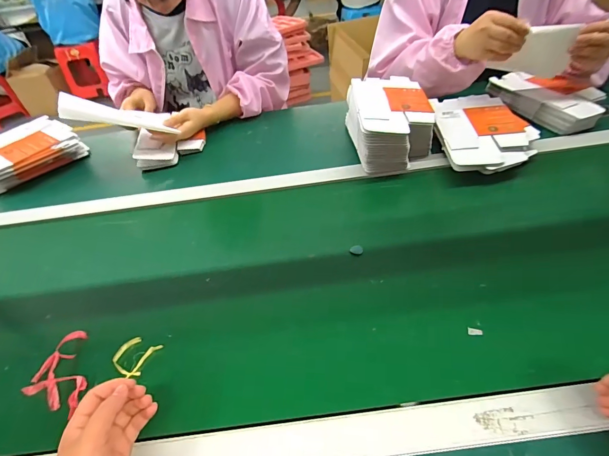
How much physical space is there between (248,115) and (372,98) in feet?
1.08

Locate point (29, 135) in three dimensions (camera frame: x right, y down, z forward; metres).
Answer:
(-0.627, -0.211, 0.796)

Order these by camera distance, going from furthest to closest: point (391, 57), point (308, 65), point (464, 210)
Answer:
point (308, 65), point (391, 57), point (464, 210)

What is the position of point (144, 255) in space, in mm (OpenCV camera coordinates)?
(-269, 46, 589)

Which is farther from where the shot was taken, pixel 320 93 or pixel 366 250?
pixel 320 93

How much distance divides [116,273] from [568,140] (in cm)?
86.7

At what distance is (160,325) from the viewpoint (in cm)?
46.5

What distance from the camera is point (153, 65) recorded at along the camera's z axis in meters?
0.92

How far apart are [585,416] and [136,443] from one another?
442 mm

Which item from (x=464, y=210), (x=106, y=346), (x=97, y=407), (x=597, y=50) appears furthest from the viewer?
(x=597, y=50)

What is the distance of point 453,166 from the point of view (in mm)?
616

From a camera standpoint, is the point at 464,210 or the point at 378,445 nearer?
the point at 378,445

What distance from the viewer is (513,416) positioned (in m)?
0.34

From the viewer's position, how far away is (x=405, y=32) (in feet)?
2.65

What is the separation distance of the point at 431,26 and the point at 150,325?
0.85 m

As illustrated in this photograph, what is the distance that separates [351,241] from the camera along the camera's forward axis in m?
0.54

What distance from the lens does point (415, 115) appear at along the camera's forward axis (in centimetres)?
65.0

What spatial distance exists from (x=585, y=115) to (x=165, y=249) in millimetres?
814

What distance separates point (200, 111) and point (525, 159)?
666mm

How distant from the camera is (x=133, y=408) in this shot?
36.1cm

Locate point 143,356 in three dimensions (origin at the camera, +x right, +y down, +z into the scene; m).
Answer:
(-0.197, 0.158, 0.429)

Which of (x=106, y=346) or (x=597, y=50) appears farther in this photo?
(x=597, y=50)

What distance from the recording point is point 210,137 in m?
0.82
